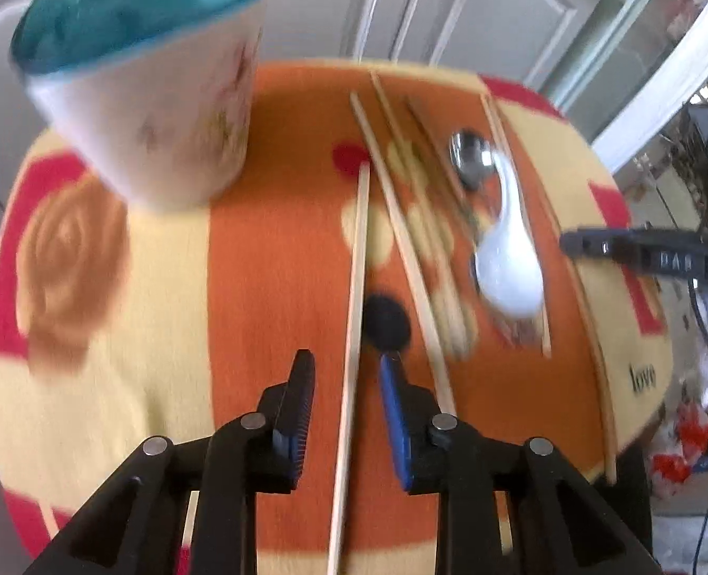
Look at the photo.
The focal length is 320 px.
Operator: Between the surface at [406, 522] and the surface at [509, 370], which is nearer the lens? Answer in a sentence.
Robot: Pretty sure it's the surface at [406, 522].
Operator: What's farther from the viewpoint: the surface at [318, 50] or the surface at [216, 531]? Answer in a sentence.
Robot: The surface at [318, 50] is more distant.
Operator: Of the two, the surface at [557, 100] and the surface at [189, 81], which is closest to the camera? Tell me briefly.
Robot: The surface at [189, 81], by the look of it.
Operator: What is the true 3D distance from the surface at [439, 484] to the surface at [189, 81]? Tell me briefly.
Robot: Best guess: 14.5 centimetres.
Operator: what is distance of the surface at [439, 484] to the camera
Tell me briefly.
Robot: 6.5 centimetres, roughly.
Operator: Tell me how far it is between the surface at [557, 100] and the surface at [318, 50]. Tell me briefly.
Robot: Roughly 64.2 centimetres.
